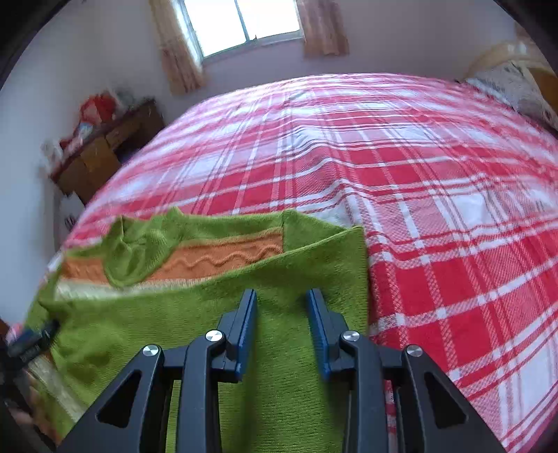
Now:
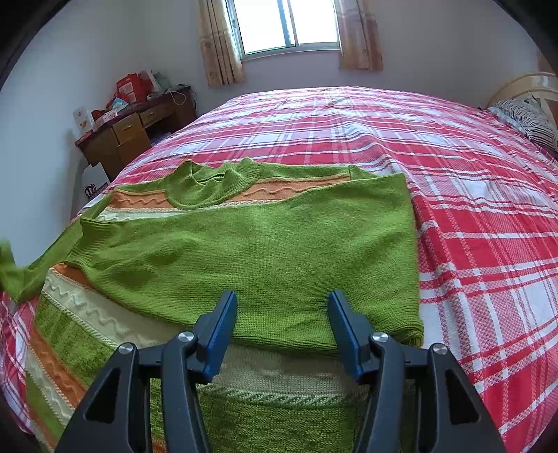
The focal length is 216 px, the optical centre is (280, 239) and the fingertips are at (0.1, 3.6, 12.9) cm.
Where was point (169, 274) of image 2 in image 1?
[106, 375]
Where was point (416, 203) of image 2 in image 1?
[375, 280]
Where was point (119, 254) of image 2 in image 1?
[72, 342]
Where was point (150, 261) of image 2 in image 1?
[92, 360]
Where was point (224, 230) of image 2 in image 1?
[141, 329]
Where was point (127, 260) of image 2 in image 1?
[77, 355]
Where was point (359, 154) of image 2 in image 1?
[307, 180]
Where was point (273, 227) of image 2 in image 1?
[185, 329]
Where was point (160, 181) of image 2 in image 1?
[100, 241]
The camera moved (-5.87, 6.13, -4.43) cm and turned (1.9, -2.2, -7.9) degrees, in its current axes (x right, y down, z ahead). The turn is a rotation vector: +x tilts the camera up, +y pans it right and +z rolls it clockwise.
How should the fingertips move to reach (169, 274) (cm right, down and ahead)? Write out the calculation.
In image 1: (106, 375)
Lens distortion: too large to triangulate
Depth by eye ≈ 14.1 cm
Right of the camera ≈ -8.1 cm
Down from the camera ≈ 2.5 cm
From the fingertips = (right, down, depth) - fingertips = (-8.1, 2.5, 14.1) - (0.1, 3.6, 12.9) = (-8.2, -1.1, 1.2) cm
Between the fingers? no
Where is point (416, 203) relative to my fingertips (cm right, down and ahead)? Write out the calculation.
In image 1: (375, 280)
Lens distortion: too large to triangulate
Depth by eye ≈ 15.2 cm
Right of the camera ≈ 11.3 cm
Down from the camera ≈ -3.0 cm
From the fingertips = (right, down, depth) - fingertips = (11.3, -3.0, 15.2) - (0.1, 3.6, 12.9) = (11.2, -6.6, 2.3) cm
Between the fingers? no
